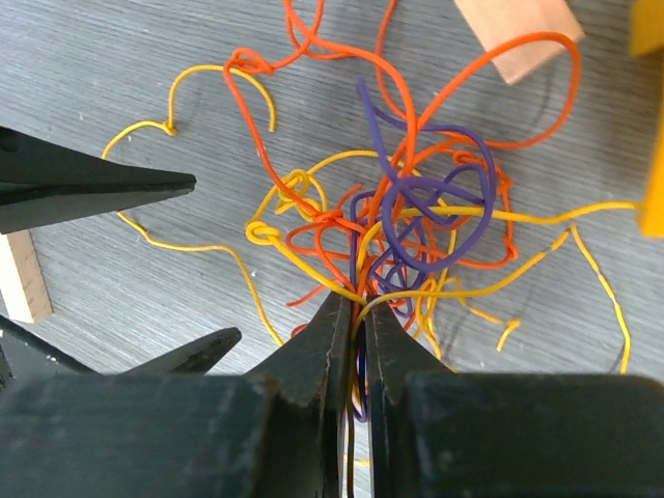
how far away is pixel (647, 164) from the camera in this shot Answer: Maybe 13.8 centimeters.
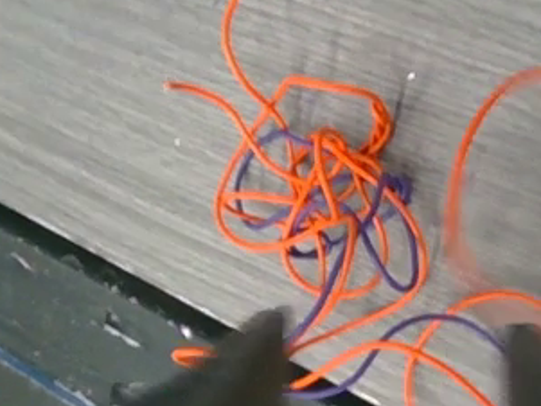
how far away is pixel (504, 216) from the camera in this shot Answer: Maybe 21.2 centimeters.
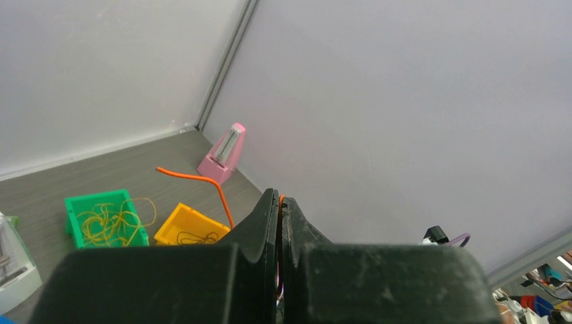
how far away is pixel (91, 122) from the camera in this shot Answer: Maybe 74.3 centimeters.
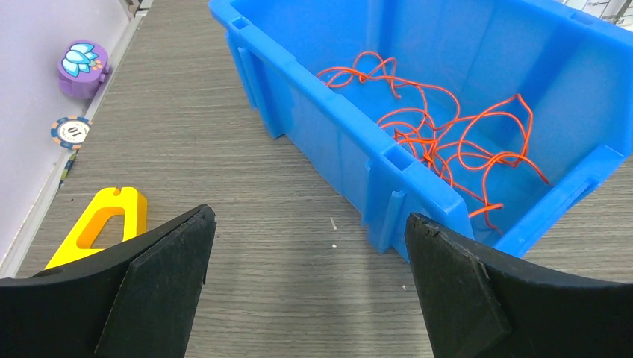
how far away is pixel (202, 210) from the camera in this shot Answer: Maybe 13.8 centimeters.
